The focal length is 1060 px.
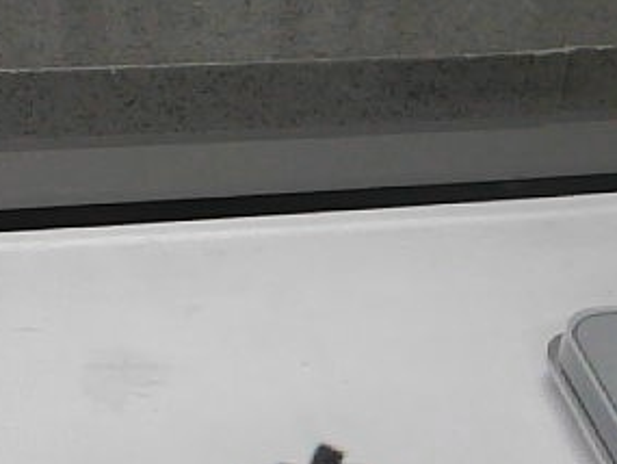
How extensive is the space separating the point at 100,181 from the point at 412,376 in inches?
8.45

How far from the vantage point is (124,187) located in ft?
1.97

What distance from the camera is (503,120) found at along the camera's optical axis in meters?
0.62

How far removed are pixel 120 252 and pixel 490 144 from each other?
0.739ft

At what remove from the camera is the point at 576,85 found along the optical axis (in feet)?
1.98

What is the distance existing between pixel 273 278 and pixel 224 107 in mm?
94

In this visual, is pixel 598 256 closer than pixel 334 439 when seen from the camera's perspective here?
No

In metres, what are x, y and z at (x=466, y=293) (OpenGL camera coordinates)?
(0.082, -0.032, -0.551)

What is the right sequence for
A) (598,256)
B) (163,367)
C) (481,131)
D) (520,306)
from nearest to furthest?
(163,367)
(520,306)
(598,256)
(481,131)

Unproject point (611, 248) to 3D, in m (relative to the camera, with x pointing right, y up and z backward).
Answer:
(0.167, -0.009, -0.589)

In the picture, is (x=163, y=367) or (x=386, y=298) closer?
(x=163, y=367)

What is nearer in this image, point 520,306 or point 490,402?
point 490,402

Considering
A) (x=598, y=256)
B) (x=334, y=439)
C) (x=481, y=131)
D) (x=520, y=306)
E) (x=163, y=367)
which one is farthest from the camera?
(x=481, y=131)

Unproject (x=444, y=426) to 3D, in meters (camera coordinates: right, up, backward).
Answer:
(0.061, -0.086, -0.468)

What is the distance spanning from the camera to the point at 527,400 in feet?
1.59

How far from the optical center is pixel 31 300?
53.4 centimetres

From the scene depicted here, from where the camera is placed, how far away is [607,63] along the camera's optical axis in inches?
23.54

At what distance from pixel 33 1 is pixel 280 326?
241mm

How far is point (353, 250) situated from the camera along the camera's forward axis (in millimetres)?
580

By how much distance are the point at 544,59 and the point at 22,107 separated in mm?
279

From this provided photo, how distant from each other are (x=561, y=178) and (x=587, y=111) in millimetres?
50

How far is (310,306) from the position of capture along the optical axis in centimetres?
53.9

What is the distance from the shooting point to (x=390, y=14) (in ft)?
1.98
